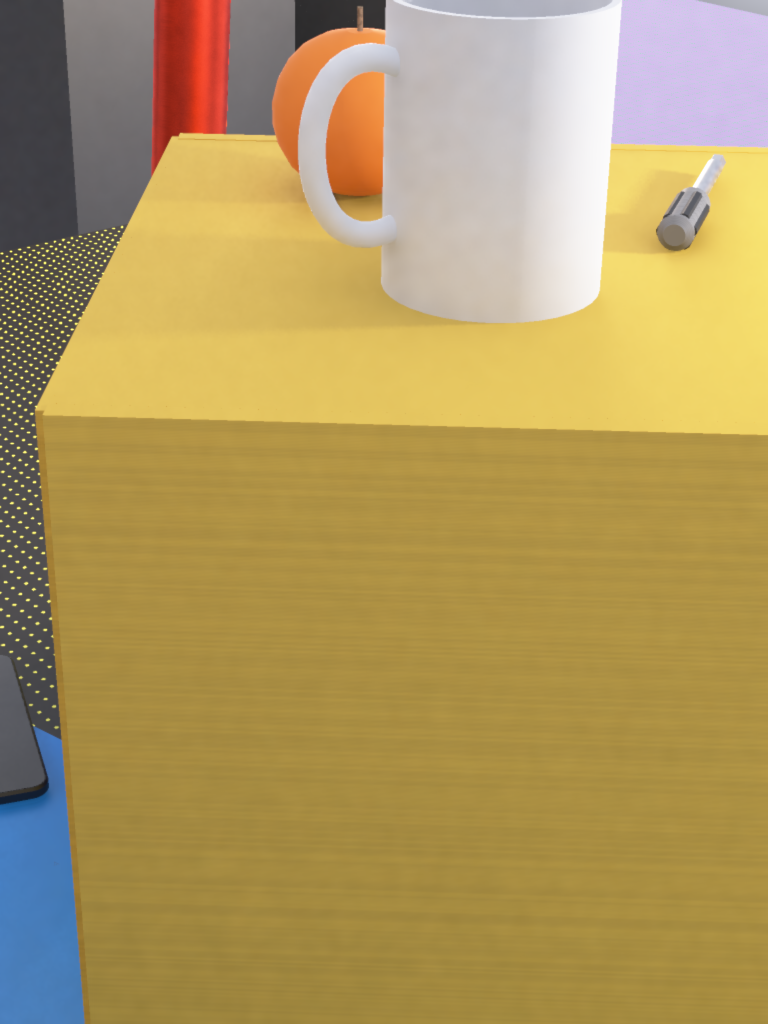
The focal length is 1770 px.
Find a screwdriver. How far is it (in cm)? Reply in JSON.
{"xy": [689, 209], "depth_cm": 73.2}
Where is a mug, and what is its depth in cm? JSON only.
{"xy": [482, 154], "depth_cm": 62.8}
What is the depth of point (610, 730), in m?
0.63
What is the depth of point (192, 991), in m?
0.69
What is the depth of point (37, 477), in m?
1.40
